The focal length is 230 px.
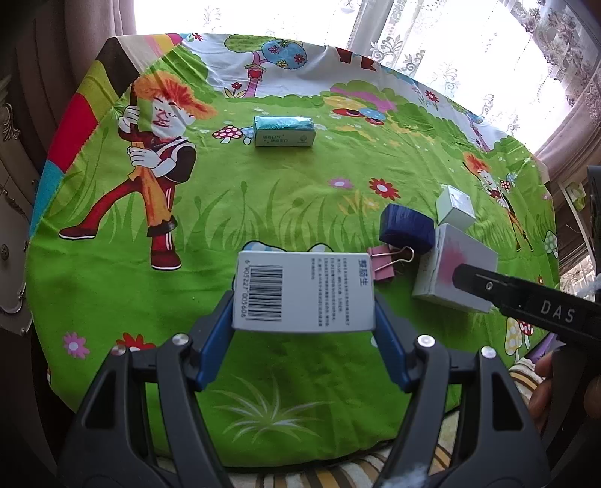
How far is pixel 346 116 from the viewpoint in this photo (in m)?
0.342

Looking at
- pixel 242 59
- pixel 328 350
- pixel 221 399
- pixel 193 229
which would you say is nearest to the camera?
pixel 221 399

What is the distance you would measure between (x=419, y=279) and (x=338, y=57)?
47.2 centimetres

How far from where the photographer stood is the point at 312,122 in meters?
0.254

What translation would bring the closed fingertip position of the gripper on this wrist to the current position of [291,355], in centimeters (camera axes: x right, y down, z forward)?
(-0.9, 5.1, 1.7)

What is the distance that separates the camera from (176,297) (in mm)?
147

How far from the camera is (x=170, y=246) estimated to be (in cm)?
16.8

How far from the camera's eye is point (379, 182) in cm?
26.6

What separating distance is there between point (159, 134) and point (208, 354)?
250mm

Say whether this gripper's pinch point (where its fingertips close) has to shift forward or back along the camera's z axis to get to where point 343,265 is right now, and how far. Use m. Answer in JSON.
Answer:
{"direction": "back", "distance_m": 0.019}

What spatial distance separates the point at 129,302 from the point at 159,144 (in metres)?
0.176

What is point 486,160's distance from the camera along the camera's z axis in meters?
0.433

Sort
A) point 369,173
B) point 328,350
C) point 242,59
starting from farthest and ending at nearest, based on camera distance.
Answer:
point 242,59 > point 369,173 > point 328,350

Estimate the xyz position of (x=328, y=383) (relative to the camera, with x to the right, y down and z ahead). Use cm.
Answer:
(1.8, 10.8, 14.2)

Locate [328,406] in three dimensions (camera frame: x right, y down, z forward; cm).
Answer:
(1.7, 12.4, 13.2)

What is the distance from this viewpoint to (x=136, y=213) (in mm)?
166

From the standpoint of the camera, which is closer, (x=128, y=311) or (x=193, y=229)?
(x=128, y=311)

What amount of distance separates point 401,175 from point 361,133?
9.1 centimetres

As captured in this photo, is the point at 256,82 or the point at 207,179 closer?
the point at 207,179

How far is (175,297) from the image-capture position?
147 millimetres

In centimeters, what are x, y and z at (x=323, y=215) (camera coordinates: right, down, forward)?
(1.8, -1.8, 21.8)

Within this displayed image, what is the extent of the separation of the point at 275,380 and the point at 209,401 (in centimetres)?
5.1

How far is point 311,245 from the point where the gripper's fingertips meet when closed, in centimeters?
7.3

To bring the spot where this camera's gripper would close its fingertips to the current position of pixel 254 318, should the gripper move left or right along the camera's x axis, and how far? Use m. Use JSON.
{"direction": "left", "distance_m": 0.022}

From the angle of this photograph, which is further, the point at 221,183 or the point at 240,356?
the point at 221,183

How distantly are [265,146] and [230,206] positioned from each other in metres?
0.095

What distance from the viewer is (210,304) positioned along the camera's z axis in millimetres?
151
